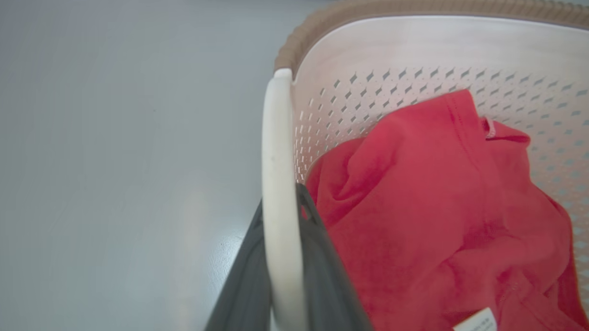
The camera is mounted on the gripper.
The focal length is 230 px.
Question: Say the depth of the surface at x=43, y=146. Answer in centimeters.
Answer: 37.0 centimeters.

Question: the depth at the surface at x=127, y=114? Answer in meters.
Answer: 0.395 meters.

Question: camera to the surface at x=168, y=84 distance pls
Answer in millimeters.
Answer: 412 millimeters.

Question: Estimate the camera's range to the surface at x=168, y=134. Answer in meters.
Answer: 0.394 meters.

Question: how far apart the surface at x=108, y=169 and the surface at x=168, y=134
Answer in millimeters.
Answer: 109 millimeters.

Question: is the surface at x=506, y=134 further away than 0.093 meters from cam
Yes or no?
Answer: Yes.

